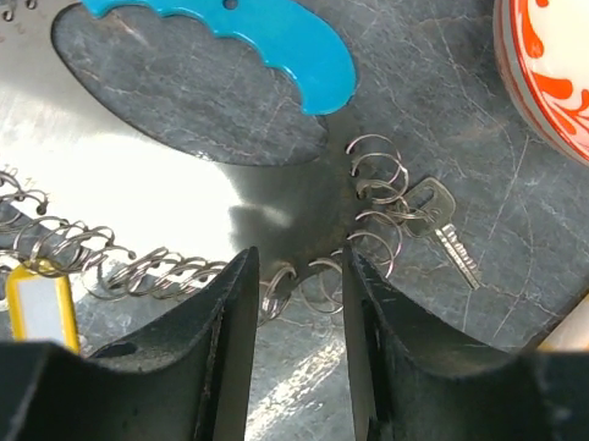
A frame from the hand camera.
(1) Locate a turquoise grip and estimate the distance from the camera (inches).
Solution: [219, 21], 7.3 inches
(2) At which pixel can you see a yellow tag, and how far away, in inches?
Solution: [40, 302], 7.5 inches
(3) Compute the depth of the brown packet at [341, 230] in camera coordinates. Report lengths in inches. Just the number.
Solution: brown packet not found
